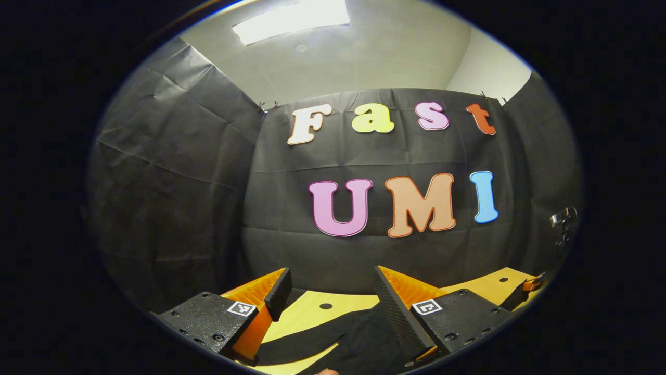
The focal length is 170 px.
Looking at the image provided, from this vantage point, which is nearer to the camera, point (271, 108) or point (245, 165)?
point (245, 165)

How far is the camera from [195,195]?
528 mm

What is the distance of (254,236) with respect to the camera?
819 millimetres

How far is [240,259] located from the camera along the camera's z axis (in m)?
0.753

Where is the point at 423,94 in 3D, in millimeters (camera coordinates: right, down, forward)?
(559, -664, 738)

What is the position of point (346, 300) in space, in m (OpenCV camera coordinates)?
(0.058, 0.517, 0.535)

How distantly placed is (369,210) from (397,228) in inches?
6.20

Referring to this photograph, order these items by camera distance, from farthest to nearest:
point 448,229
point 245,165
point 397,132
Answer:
point 245,165 → point 397,132 → point 448,229

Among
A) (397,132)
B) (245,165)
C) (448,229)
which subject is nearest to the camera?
(448,229)

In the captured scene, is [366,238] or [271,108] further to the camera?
[271,108]

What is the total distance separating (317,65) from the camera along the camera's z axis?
1541 mm

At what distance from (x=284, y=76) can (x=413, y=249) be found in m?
2.593

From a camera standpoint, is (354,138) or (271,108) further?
(271,108)

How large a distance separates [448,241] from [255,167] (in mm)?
1165

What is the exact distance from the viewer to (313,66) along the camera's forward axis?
156.3 centimetres

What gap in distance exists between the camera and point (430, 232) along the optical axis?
0.608m

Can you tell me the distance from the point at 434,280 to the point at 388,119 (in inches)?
37.58

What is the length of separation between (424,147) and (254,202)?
0.976 m

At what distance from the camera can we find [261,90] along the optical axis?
199.0cm

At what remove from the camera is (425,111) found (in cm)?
71.4

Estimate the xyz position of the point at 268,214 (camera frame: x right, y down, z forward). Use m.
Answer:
(-0.351, 0.154, 0.842)

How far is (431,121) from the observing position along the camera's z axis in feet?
2.273

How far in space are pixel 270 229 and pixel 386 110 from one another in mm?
984
